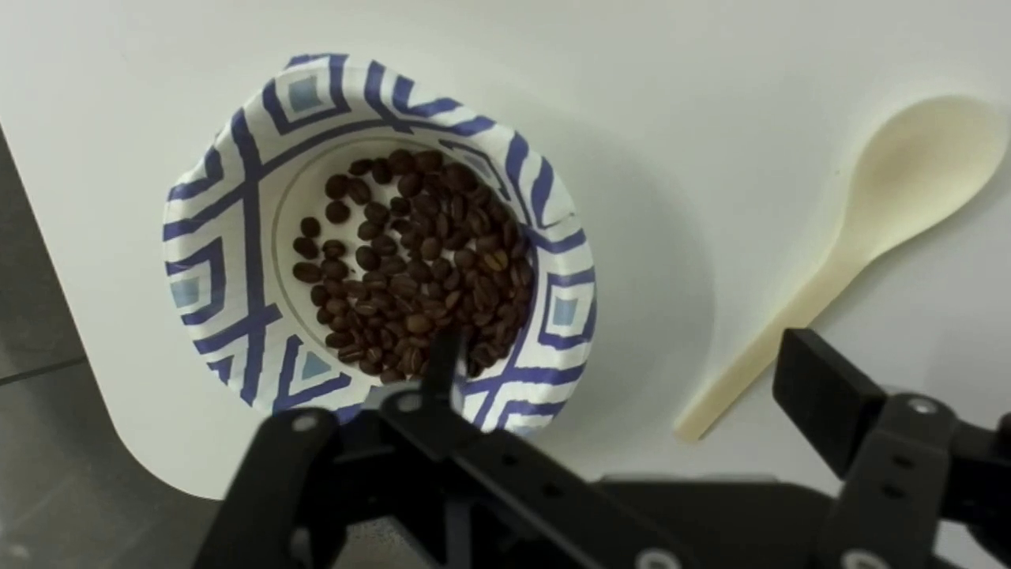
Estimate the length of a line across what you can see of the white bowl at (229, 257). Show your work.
Real size ≈ 14.0 cm
Edges: (164, 221), (592, 258)
Apparent size = √((592 - 164)² + (258 - 221)²) = 430 px
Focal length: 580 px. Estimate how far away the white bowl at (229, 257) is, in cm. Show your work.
Distance = focal length × real size / apparent size = 580 × 14.0 / 430 = 18.9 cm
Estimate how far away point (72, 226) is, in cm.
24.3
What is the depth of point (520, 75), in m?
0.192
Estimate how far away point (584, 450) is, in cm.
24.4
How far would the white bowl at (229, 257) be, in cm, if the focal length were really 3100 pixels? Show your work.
Distance = focal length × real size / apparent size = 3100 × 14.0 / 430 = 100.9 cm
